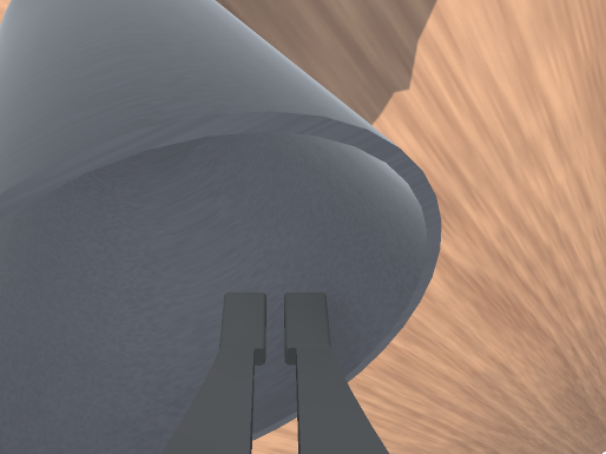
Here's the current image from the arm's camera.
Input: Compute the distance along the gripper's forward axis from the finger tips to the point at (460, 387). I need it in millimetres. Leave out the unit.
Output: 171
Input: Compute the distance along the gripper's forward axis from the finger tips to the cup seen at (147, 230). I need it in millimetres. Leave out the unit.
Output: 33
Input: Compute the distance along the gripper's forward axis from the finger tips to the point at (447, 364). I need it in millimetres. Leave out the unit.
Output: 159
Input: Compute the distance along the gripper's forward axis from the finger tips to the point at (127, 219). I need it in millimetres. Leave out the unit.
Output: 36
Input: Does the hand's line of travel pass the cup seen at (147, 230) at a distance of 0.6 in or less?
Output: No
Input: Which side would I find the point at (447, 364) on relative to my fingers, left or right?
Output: right
